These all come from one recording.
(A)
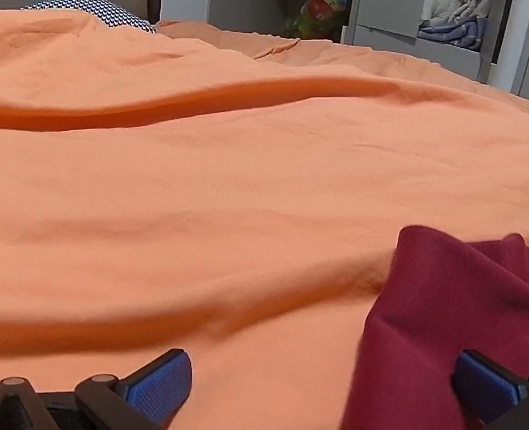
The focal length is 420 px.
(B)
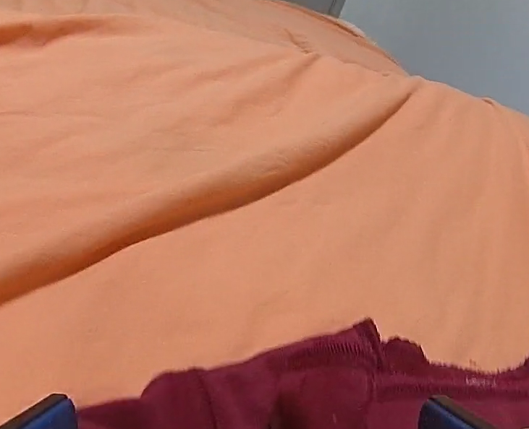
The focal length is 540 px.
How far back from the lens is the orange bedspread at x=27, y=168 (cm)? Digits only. 29.7
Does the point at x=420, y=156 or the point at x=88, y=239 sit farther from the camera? point at x=420, y=156
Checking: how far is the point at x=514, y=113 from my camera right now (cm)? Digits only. 77.4
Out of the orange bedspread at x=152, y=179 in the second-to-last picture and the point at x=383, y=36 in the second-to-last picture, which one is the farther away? point at x=383, y=36 in the second-to-last picture
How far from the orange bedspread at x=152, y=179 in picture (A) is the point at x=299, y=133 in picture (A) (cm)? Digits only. 12.5
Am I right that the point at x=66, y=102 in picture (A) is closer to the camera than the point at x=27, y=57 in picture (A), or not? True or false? True
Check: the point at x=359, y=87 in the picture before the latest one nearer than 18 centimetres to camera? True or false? False
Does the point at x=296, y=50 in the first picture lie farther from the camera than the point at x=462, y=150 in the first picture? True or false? True
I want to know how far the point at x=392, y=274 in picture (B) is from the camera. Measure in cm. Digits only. 35.2
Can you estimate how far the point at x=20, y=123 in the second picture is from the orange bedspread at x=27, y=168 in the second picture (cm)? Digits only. 5.6
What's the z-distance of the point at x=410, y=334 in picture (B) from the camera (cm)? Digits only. 30.6
